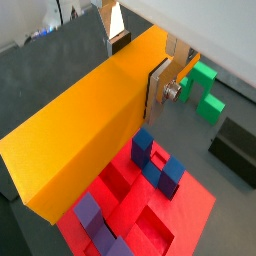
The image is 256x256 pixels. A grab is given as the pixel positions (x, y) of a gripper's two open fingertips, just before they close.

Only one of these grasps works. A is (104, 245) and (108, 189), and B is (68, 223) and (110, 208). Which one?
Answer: B

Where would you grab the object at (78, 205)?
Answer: [[72, 201], [108, 232]]

